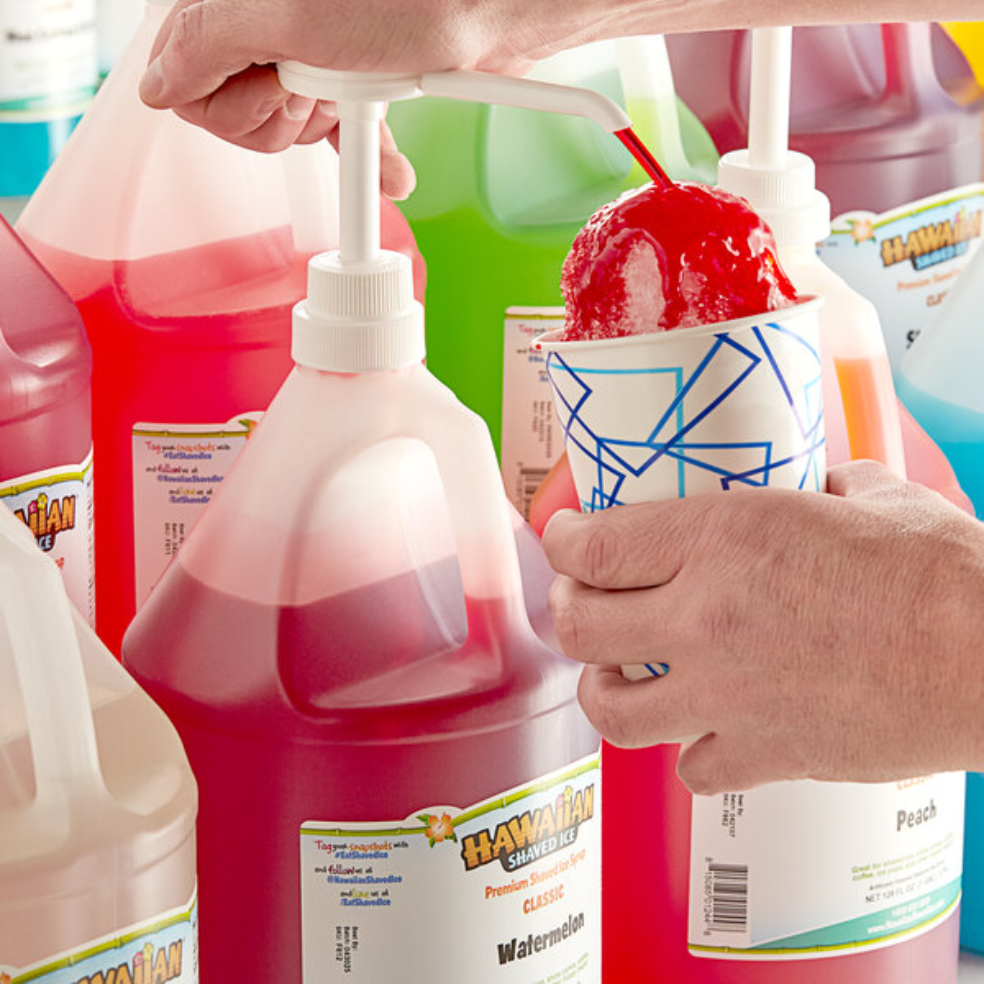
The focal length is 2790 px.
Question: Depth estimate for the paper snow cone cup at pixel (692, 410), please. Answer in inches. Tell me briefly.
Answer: The paper snow cone cup at pixel (692, 410) is at a depth of 34.0in.

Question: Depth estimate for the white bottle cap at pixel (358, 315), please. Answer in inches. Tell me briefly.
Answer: The white bottle cap at pixel (358, 315) is at a depth of 37.1in.

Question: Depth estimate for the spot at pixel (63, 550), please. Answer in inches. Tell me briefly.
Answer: The spot at pixel (63, 550) is at a depth of 39.9in.

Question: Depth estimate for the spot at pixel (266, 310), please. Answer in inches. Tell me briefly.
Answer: The spot at pixel (266, 310) is at a depth of 42.4in.

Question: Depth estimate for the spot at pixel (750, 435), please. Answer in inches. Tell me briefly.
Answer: The spot at pixel (750, 435) is at a depth of 34.5in.

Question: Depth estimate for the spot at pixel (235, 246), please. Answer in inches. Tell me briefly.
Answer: The spot at pixel (235, 246) is at a depth of 42.7in.

